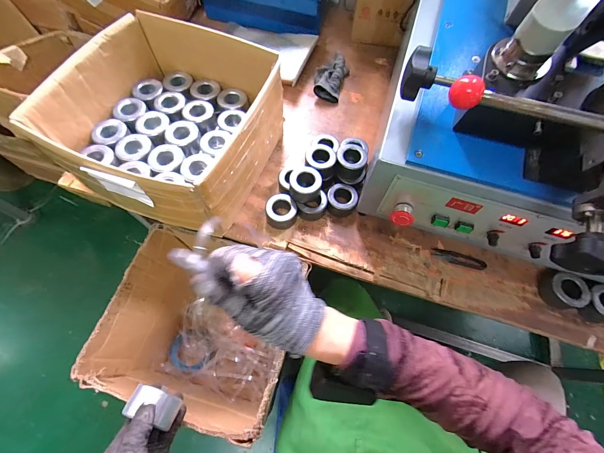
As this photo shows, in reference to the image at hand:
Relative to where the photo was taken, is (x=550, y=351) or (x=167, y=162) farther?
(x=550, y=351)

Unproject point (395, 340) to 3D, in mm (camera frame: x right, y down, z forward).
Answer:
(91, 111, 266)

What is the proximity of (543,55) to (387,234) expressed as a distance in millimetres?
335

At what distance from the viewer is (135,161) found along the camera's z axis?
501mm

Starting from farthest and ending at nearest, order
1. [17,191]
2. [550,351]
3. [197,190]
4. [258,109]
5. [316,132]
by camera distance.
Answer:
[17,191], [550,351], [316,132], [258,109], [197,190]

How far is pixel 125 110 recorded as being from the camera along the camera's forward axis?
1.812ft

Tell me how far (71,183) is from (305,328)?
615mm

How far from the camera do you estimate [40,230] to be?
3.931 feet

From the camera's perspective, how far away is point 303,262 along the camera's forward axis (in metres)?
0.51

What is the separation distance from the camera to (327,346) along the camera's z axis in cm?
24.9

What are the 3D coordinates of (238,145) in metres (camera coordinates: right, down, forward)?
(-0.099, -0.126, 0.427)

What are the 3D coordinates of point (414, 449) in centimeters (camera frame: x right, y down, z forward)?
(19.3, 38.4, 47.2)

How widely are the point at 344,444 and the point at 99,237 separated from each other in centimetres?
128.1

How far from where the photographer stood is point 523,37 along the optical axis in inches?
12.79

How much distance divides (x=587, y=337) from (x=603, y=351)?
33 mm

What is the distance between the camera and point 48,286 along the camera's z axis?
3.777ft

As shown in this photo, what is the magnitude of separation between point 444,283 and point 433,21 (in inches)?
18.30

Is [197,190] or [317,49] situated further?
[317,49]

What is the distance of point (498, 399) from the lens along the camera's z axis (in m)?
0.24

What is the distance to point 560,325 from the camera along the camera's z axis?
48.8 cm

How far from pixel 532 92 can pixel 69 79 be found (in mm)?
698

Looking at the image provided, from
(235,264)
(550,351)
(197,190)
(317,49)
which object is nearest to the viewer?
(235,264)

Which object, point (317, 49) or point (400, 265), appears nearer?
point (400, 265)
